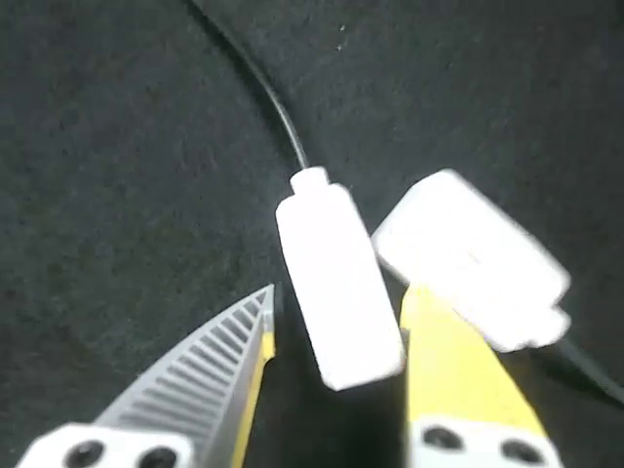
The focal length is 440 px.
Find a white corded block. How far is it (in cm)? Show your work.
Position in the image: (338, 287)
Edges: (303, 171), (368, 381)
Size in the image = sqrt((368 - 303)^2 + (381 - 171)^2) = 220 px
Physical size ≈ 5.2 cm
Distance = focal length * physical size / size in the image = 440 * 5.2 / 220 = 10.4 cm
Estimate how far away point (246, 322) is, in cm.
11.0
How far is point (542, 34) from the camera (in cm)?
13.0
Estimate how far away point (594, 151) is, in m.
0.13
